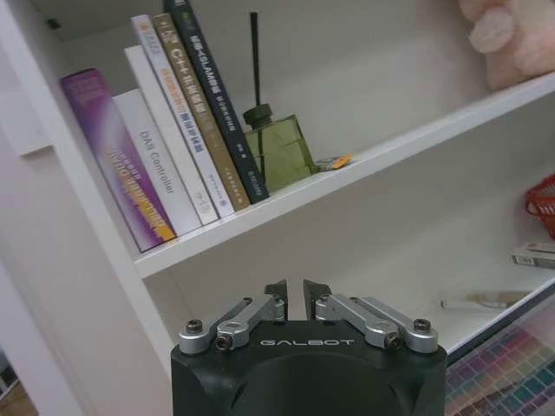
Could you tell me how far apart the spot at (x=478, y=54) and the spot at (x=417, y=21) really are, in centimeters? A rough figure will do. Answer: 15
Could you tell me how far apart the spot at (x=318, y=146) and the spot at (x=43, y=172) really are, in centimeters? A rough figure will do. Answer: 45
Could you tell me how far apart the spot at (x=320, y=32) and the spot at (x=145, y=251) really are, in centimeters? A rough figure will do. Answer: 50
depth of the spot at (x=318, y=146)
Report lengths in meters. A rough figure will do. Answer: 0.63
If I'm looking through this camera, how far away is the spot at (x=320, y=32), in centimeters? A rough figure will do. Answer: 62
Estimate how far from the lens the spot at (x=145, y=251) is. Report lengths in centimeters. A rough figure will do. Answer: 38
